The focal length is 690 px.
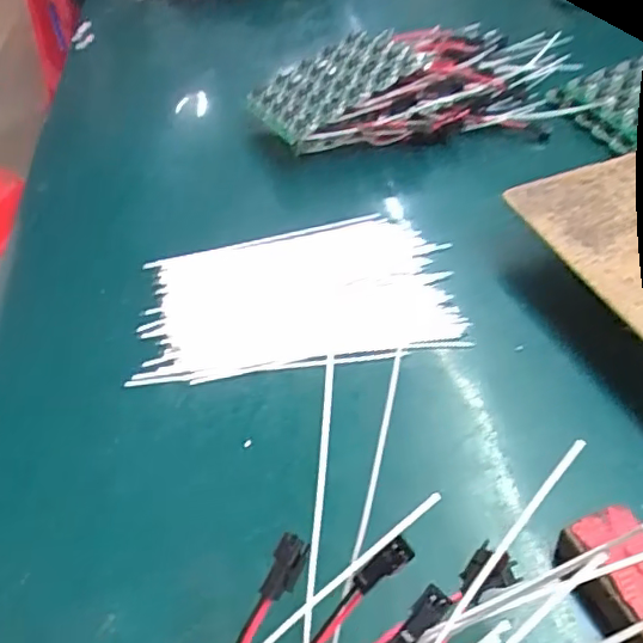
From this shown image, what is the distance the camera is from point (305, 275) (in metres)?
0.395

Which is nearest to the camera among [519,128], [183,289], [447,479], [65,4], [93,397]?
[447,479]

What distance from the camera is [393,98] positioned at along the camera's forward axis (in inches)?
19.34

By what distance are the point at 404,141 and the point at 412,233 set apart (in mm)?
110

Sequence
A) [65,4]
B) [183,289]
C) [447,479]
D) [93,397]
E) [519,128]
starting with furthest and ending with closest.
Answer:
[65,4] → [519,128] → [183,289] → [93,397] → [447,479]

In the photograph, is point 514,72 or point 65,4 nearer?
point 514,72

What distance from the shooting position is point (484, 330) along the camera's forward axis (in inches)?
14.39

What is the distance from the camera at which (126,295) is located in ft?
1.285

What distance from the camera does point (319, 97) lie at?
504 millimetres

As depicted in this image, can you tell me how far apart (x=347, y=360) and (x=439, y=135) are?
0.227 m

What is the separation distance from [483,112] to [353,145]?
0.328 feet

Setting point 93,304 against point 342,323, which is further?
point 93,304

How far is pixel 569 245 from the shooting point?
35.3 cm

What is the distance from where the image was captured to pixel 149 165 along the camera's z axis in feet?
1.667

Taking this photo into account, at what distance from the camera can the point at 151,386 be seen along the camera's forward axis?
34.6cm

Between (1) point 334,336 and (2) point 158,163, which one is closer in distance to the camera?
(1) point 334,336

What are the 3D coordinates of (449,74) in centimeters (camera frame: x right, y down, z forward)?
(9.6, -18.4, 51.1)

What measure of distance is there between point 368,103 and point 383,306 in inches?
7.31

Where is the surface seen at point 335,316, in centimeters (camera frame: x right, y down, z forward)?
(0.7, -0.3, 37.0)

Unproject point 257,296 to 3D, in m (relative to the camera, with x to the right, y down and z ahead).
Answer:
(-0.035, -0.014, 0.380)

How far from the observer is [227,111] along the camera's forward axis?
0.561 metres

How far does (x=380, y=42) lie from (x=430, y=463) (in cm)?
35.4

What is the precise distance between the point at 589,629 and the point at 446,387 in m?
0.124
